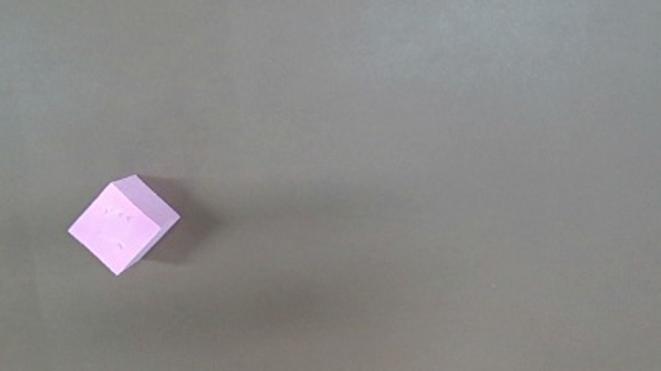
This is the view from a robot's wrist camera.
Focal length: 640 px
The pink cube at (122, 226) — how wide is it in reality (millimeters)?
76 mm
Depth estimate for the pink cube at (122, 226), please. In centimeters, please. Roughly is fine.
57 cm
